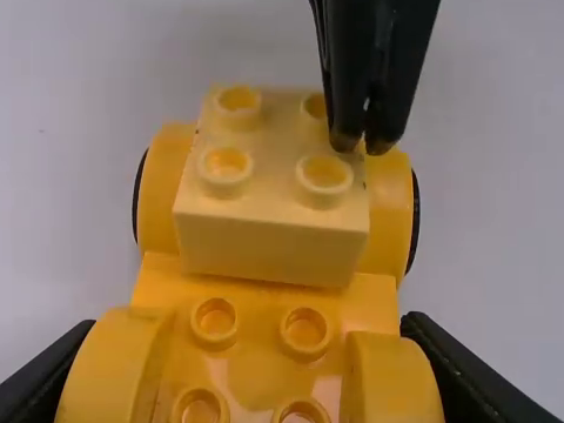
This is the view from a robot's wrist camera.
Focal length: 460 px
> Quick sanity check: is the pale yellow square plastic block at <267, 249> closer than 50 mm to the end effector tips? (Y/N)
Y
